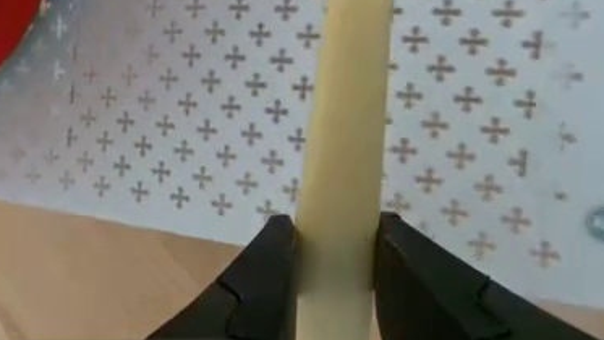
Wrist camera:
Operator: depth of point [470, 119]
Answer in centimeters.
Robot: 14.9
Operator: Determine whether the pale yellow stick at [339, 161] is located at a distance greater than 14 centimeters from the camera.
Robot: No.
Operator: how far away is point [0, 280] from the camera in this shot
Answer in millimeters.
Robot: 387
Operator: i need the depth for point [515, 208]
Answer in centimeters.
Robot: 14.7
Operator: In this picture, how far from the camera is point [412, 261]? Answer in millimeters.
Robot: 82
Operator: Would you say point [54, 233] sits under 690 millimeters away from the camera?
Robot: Yes.
